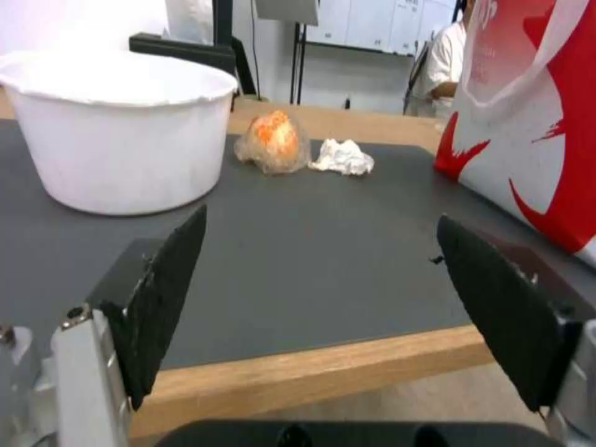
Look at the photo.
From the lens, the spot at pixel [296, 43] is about 2.556 m away.
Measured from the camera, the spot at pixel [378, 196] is 0.417 m away.
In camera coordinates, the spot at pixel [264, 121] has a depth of 0.431 m.
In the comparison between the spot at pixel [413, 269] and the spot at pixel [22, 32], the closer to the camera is the spot at pixel [413, 269].
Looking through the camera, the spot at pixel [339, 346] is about 0.216 m away.
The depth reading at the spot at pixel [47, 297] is 0.209 m.
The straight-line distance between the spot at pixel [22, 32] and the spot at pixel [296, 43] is 2.190 m.
